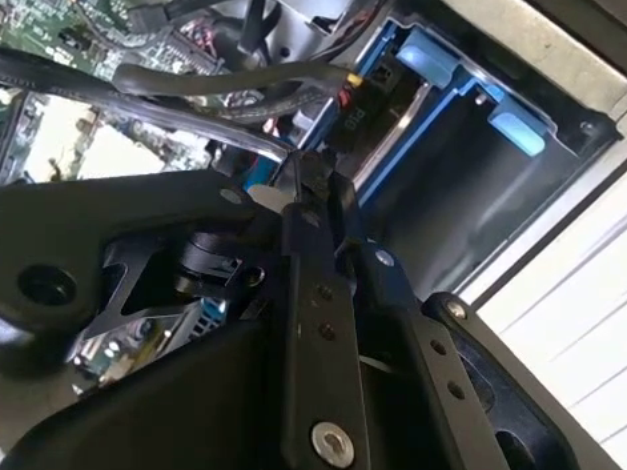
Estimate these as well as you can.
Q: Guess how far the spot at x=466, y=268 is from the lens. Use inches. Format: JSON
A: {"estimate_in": 7.2}
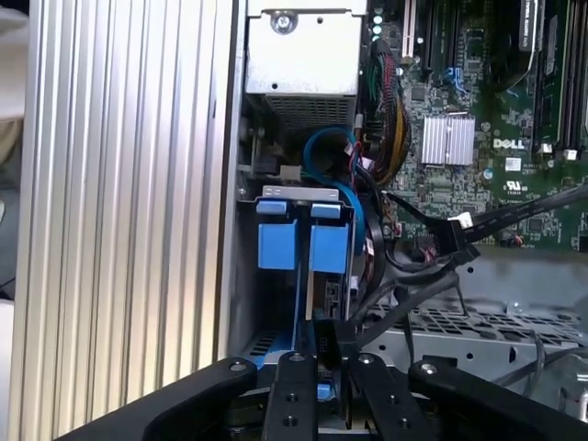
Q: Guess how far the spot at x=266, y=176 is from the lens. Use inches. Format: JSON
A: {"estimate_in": 9.8}
